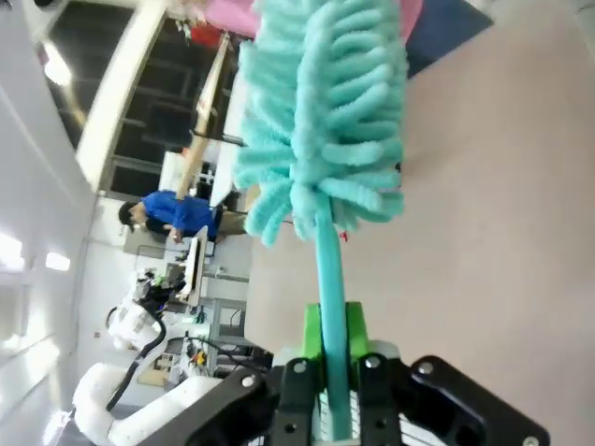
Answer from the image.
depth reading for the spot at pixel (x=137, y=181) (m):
6.17
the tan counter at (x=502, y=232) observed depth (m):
0.38
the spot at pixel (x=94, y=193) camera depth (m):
5.65
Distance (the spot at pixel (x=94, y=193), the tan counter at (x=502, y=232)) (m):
6.71
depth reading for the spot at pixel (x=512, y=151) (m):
0.37
